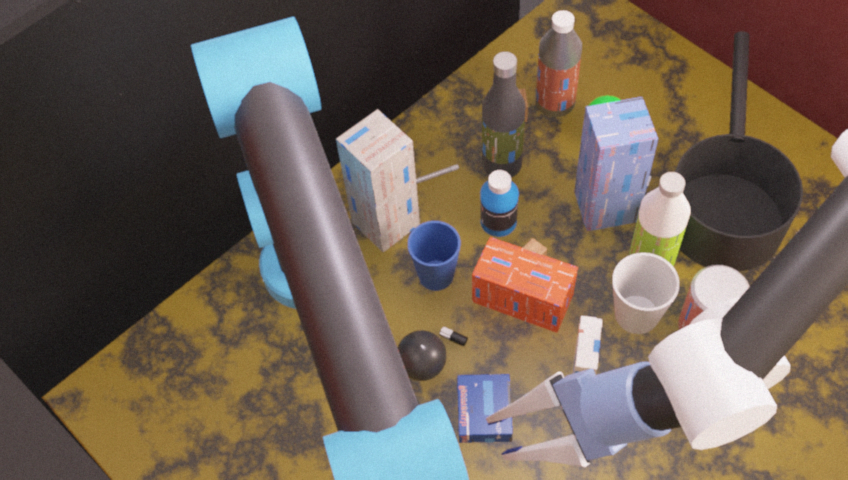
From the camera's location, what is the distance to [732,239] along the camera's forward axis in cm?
140.6

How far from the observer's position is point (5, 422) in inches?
91.86

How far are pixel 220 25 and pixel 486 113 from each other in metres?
0.382

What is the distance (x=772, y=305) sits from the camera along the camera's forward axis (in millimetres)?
975

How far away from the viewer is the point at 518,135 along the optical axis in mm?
1499

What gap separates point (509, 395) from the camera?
1369mm

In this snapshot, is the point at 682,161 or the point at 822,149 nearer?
the point at 682,161

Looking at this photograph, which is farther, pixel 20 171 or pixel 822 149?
pixel 822 149

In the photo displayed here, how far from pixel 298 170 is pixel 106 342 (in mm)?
849

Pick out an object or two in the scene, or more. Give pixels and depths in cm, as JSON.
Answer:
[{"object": "box", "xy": [523, 284], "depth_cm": 139.6}, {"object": "plug", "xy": [454, 336], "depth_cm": 143.3}]

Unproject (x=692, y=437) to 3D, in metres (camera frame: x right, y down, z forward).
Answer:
(0.245, 0.180, 0.974)

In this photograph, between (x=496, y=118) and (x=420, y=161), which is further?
(x=420, y=161)

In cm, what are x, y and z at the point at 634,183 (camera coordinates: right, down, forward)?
(28.4, -7.6, 143.9)

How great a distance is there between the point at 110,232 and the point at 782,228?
3.090 ft

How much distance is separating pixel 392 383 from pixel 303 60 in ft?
1.099

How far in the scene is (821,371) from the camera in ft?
4.586

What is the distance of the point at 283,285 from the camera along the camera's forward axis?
146.1 centimetres

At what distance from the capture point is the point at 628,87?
165.7 cm
